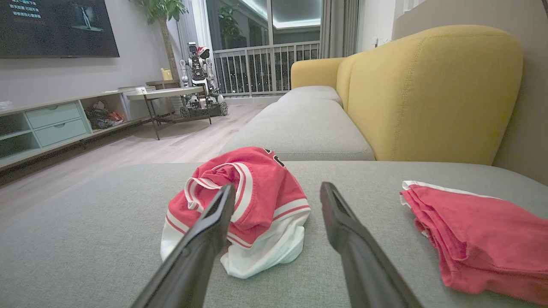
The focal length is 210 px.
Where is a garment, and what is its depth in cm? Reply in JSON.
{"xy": [244, 205], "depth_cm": 23.8}
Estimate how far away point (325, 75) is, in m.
2.750
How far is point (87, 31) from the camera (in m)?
2.179
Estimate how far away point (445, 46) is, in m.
0.505
